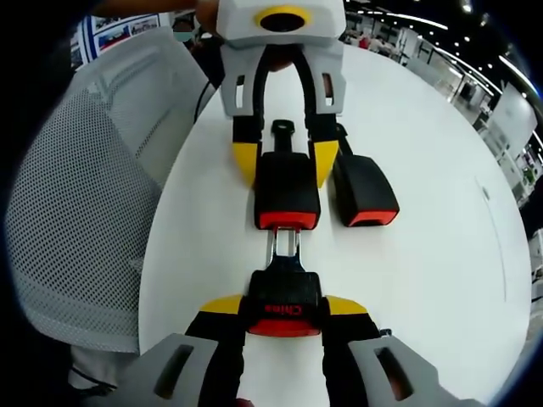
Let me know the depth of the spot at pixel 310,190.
Estimated at 14.5 centimetres.

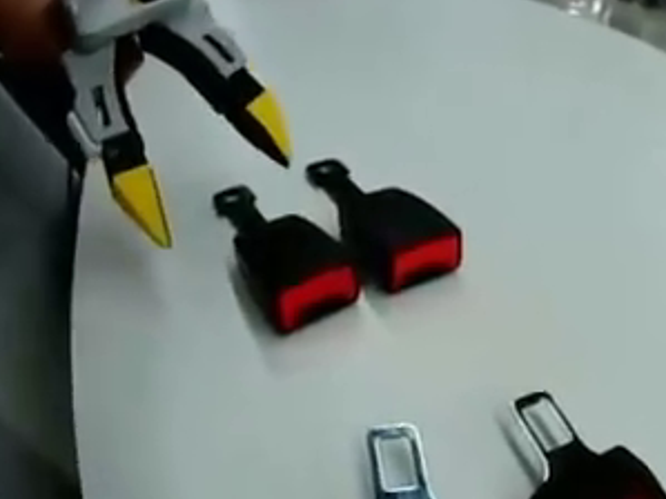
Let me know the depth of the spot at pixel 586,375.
Estimated at 21.4 centimetres.

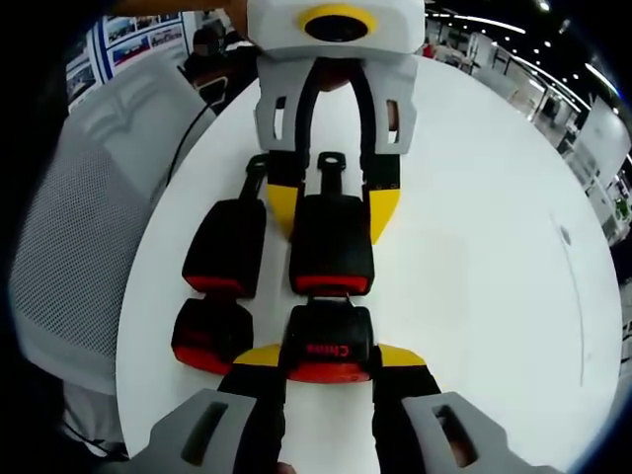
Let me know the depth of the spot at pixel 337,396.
Estimated at 11.4 centimetres.

